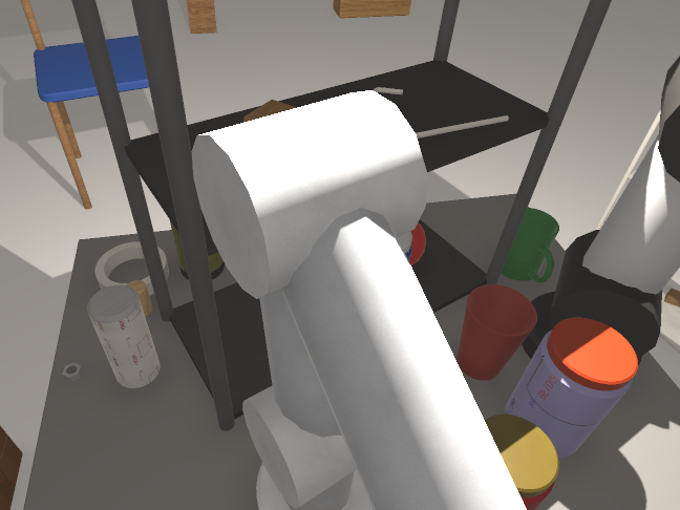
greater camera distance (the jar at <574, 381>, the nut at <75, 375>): nut
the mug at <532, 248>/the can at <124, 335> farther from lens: mug
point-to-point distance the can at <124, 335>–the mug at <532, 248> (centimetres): 55.2
